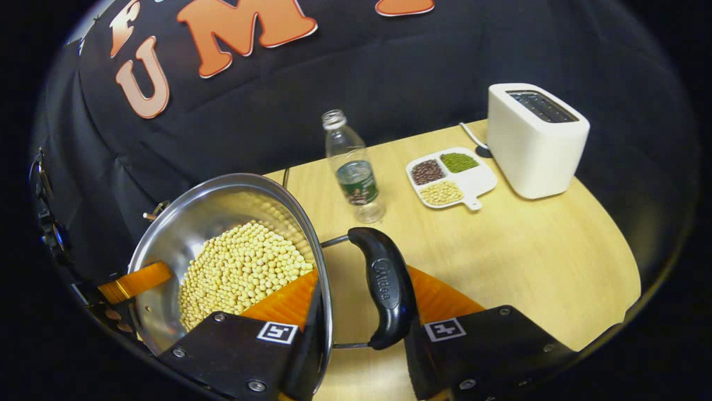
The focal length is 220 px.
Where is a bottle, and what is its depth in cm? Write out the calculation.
Position in the image: (345, 146)
Endpoints: (333, 172), (368, 161)
Span in the image = √((368 - 333)² + (172 - 161)²) = 37 px
Real span ≈ 5.4 cm
Depth = focal length · real span / span in the image = 220 · 5.4 / 37 = 32.1 cm
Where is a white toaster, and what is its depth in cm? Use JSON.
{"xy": [539, 130], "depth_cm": 23.5}
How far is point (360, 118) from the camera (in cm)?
63.3
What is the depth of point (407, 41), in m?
0.490
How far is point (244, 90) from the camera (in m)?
0.527
